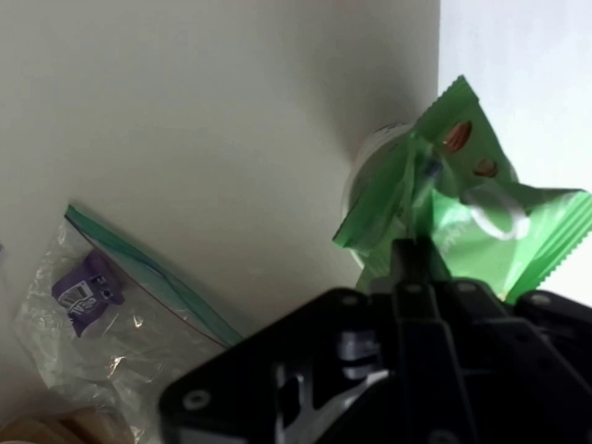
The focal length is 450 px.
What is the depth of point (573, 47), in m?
0.31
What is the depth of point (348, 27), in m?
0.31
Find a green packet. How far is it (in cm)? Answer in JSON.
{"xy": [442, 192], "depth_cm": 15.6}
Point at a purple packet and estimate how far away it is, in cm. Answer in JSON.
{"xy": [86, 290], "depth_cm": 35.1}
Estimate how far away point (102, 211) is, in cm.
35.1
